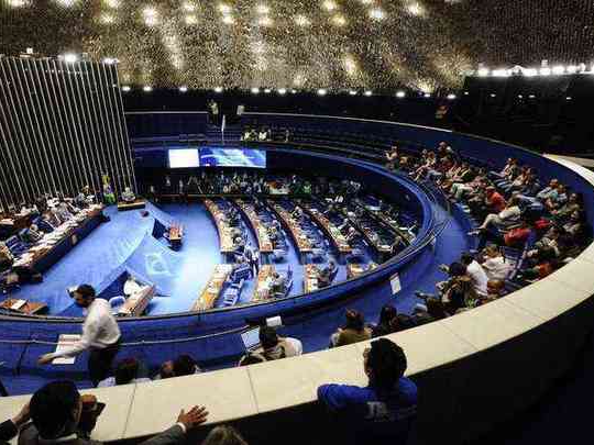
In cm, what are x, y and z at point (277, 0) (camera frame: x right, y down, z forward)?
(-110, -1230, 1836)

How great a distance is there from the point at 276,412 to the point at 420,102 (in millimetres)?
17425

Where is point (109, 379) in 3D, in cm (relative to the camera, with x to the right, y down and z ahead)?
(-191, 160, 327)

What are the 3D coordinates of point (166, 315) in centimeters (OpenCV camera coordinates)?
(-206, 147, 510)

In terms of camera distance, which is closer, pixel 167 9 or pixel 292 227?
pixel 292 227

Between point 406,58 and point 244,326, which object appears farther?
point 406,58

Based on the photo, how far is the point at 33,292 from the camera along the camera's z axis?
331 inches

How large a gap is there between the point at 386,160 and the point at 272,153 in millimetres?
6270

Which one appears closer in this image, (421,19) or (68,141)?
(68,141)

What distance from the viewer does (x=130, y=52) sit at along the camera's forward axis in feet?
58.9

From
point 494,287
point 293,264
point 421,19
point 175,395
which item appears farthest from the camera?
point 421,19

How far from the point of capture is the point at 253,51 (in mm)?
19385

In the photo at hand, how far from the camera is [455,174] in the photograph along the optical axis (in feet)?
37.1

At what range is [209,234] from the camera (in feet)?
47.2

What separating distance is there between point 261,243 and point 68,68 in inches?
410

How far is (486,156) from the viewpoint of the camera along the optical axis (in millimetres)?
12149

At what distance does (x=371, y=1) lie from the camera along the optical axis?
18.0 metres

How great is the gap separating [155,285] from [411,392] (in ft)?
31.0

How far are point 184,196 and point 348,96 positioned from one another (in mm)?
10614

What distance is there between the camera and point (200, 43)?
19.0m

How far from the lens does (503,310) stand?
2.79 metres

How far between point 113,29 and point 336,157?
45.6 ft

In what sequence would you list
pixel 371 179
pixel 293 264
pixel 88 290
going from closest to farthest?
pixel 88 290
pixel 293 264
pixel 371 179
